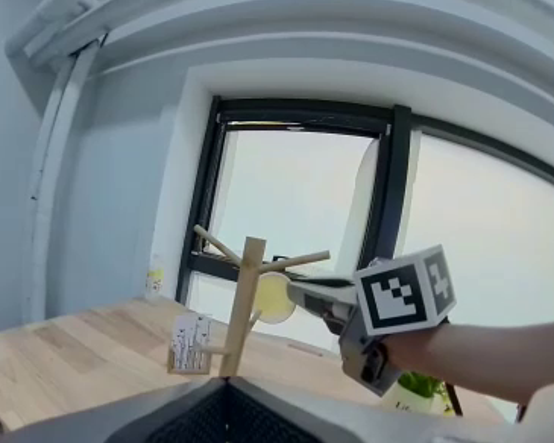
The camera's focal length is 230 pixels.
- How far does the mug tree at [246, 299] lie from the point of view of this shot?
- about 8.6 in
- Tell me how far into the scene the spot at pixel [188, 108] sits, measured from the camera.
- about 38.5 in
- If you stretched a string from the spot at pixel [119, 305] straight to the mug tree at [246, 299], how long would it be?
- about 28.1 in
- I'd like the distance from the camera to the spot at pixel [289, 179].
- about 45.2 in
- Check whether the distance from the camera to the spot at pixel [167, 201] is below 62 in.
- yes
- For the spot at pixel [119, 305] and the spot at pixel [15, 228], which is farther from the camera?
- the spot at pixel [15, 228]
